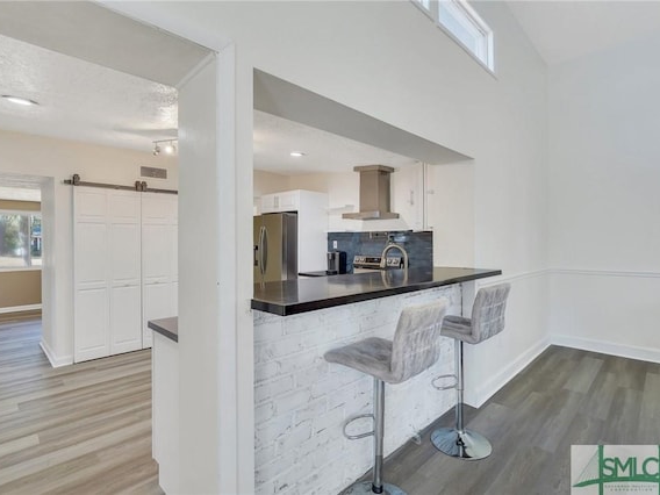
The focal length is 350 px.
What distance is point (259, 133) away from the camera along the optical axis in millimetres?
3517

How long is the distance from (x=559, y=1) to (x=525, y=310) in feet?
10.1

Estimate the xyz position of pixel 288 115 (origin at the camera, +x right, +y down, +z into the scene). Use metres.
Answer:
(-0.21, -0.67, 1.79)

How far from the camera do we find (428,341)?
173 centimetres

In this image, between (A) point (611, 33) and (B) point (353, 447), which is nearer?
(B) point (353, 447)

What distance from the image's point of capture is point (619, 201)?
13.8 feet

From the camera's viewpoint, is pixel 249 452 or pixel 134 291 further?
pixel 134 291

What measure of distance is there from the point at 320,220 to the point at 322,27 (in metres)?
4.04

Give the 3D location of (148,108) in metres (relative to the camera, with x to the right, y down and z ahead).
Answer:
(-1.51, -1.15, 2.88)

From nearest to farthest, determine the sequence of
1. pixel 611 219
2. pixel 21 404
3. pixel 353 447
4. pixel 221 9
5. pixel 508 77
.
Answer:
pixel 221 9
pixel 353 447
pixel 21 404
pixel 508 77
pixel 611 219

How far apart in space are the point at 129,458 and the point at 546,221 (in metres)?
4.98

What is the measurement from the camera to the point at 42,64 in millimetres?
2126

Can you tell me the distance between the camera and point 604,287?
4.36 metres

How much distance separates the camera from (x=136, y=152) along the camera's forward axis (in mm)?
4326

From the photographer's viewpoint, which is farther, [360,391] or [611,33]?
[611,33]

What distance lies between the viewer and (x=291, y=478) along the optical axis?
163cm

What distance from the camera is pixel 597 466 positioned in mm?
2185

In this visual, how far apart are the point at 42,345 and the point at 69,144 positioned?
261 centimetres

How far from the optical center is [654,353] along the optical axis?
402 centimetres

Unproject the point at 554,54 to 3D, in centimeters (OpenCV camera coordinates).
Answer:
(272, -235, 438)

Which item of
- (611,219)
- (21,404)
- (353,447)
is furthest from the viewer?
(611,219)

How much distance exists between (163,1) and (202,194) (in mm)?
599

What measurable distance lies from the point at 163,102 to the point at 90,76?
541 mm
